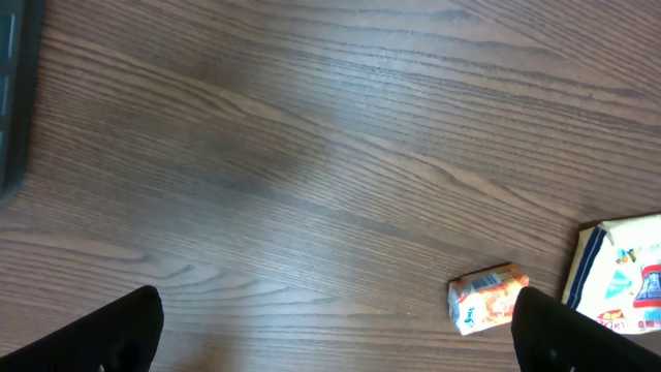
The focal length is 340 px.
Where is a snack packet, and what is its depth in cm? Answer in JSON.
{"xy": [482, 293], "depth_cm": 32.3}
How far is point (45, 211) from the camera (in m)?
0.279
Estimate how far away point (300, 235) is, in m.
0.313
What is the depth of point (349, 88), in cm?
27.6
